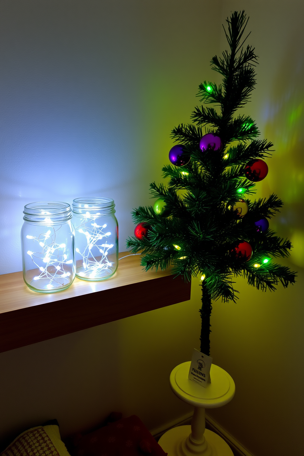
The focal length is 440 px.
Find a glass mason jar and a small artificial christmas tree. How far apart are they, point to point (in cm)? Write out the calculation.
Glass mason jar: pixel (48, 246), depth ≈ 82.6 cm
Small artificial christmas tree: pixel (214, 191), depth ≈ 80.2 cm
Gap in the image plane ≈ 32.2 cm
Depth gap = 82.6 − 80.2 = 2.4 cm
Straight-line distance = √(gap in the image plane² + depth gap²) = √(32.2² + 2.4²) = 32.3 cm
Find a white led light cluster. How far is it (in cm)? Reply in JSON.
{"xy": [50, 258], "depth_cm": 82.9}
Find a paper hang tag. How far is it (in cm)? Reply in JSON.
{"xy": [200, 368], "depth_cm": 96.5}
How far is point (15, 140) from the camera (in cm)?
83.2
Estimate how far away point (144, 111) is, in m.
0.98
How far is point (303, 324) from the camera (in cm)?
96.6
